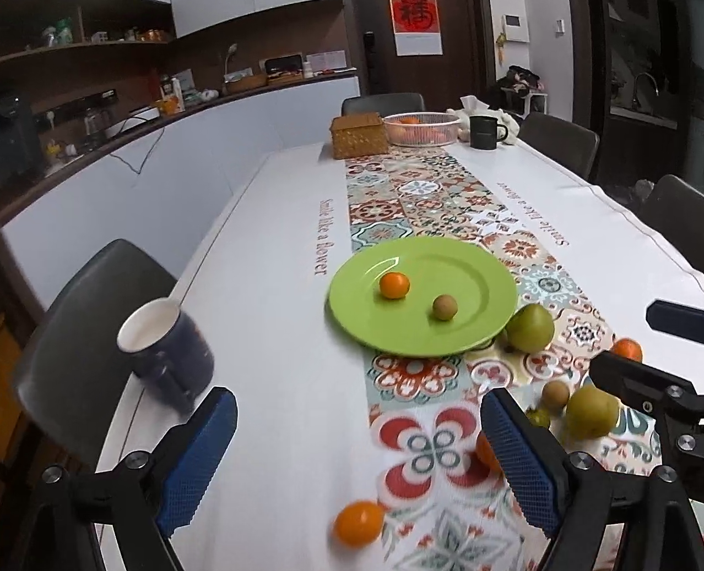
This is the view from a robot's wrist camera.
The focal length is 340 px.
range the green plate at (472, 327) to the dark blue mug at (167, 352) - 30.1 centimetres
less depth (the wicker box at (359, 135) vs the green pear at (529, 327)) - The green pear
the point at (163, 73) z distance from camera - 173.6 centimetres
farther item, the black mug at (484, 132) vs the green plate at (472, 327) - The black mug
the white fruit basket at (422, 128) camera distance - 91.6 centimetres
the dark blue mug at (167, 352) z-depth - 27.7 centimetres
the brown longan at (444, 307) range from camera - 34.3 centimetres
